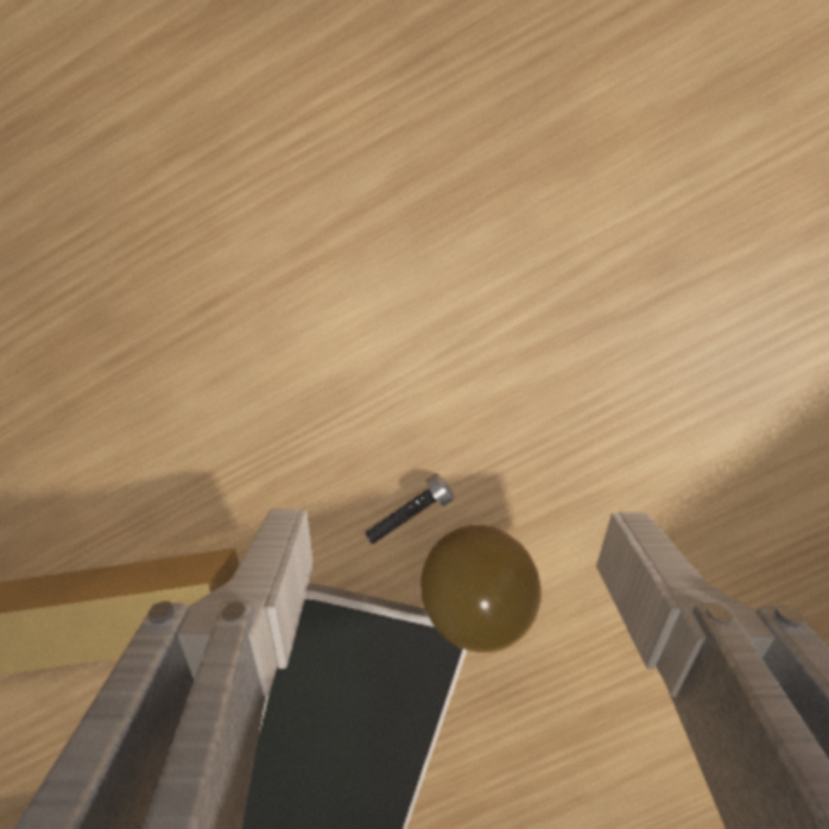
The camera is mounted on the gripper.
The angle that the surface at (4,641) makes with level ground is 0 deg.
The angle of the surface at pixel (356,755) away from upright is 90 deg.
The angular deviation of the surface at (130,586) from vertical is 1 deg.
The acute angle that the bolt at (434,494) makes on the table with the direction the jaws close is 36 deg.
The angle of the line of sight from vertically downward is 12 deg.
